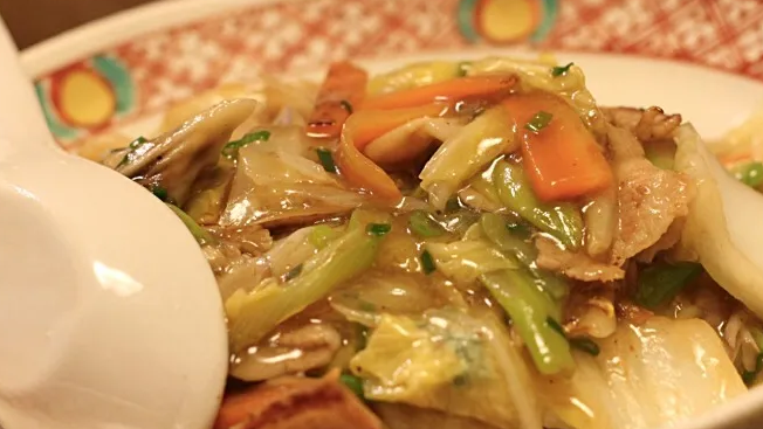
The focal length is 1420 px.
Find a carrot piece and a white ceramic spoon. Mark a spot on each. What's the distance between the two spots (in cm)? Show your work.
Carrot piece: pixel (445, 91), depth ≈ 28.6 cm
White ceramic spoon: pixel (66, 270), depth ≈ 23.6 cm
Offset across the image ≈ 7.3 cm
Depth offset = 28.6 − 23.6 = 5.0 cm
Straight-line distance = √(offset across the image² + depth offset²) = √(7.3² + 5.0²) = 8.8 cm
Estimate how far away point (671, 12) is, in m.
0.350
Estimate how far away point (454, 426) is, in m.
0.237
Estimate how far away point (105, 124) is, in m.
0.343
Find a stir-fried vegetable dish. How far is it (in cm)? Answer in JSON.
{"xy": [495, 262], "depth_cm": 25.0}
